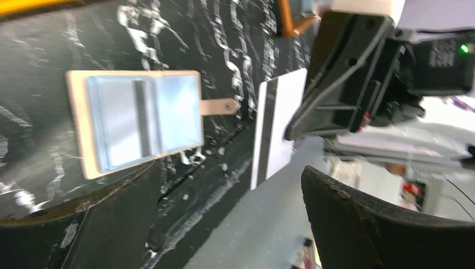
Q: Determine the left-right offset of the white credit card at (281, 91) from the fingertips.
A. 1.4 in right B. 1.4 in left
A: A
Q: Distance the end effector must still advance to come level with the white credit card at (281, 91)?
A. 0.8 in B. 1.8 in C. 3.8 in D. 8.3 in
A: B
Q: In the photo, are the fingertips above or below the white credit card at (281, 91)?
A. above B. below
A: B
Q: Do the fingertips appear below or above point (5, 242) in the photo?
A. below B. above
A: B
